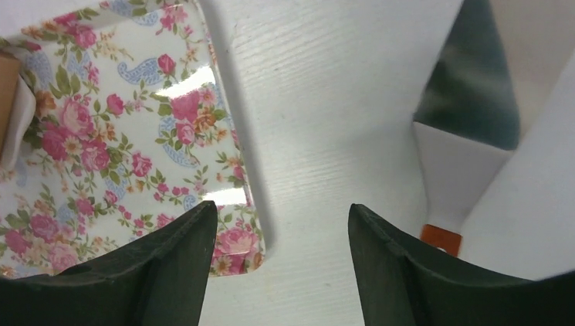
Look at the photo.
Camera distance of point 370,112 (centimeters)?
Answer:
Around 23.2 centimeters.
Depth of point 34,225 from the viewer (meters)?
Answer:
Around 0.314 meters.
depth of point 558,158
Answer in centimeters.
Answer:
Around 21.8 centimeters.
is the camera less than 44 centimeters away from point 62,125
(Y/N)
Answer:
Y.
